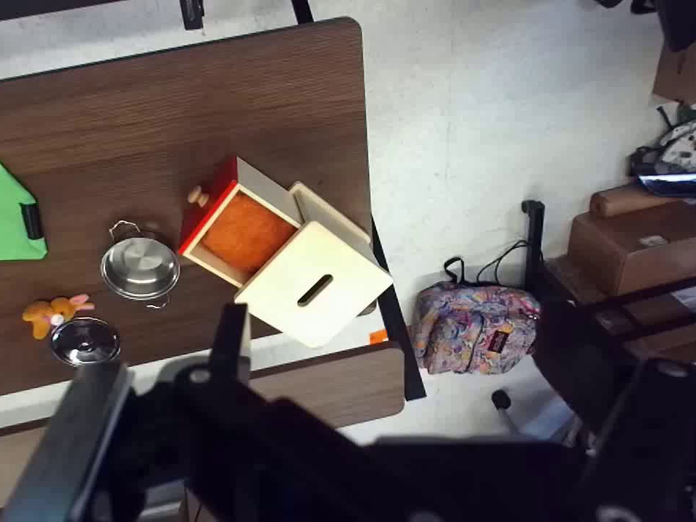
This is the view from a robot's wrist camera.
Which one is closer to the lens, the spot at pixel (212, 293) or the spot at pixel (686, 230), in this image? The spot at pixel (212, 293)
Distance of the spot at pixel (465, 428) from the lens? About 240 cm
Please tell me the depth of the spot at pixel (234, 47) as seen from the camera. About 58 cm
